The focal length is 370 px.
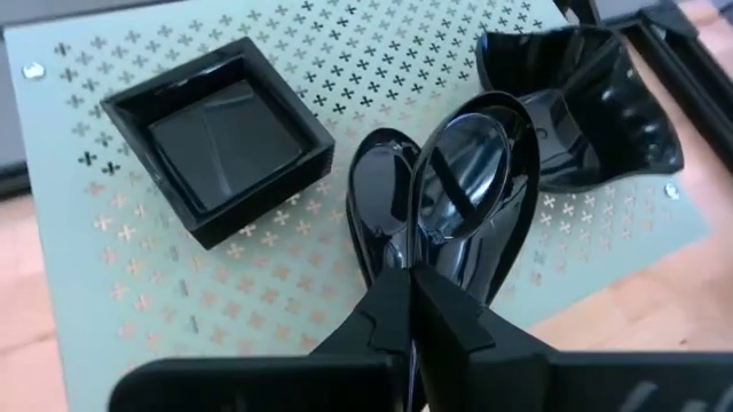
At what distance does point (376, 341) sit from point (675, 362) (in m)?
0.040

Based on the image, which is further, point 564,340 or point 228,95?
point 564,340

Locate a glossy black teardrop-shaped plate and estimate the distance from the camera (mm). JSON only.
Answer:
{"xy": [465, 172], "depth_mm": 156}

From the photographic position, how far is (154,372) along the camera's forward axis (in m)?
0.035

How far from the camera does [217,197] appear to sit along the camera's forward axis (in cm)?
13.8

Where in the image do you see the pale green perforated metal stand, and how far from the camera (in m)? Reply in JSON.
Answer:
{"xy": [150, 263], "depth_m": 0.156}

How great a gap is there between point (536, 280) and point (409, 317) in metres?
0.133

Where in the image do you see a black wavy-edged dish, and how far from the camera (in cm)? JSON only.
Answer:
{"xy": [584, 103], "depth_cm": 21.0}

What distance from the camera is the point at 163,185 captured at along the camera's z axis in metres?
0.133

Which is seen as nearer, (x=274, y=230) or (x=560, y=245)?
(x=274, y=230)

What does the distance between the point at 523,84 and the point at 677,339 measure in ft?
1.042

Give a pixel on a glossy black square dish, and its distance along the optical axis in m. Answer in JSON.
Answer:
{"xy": [218, 136], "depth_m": 0.148}

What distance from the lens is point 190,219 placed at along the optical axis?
132mm

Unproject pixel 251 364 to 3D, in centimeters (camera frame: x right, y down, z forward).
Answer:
(-1.1, 1.5, 3.6)

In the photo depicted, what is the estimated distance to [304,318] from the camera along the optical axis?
159mm

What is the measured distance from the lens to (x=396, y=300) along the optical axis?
0.079m

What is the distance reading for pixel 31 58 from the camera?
17.8 centimetres

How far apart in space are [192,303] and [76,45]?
0.146 meters

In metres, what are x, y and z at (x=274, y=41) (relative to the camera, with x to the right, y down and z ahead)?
(-0.053, -0.094, 0.207)

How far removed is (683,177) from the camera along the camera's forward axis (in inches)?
16.73

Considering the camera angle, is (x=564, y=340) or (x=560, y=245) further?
(x=564, y=340)
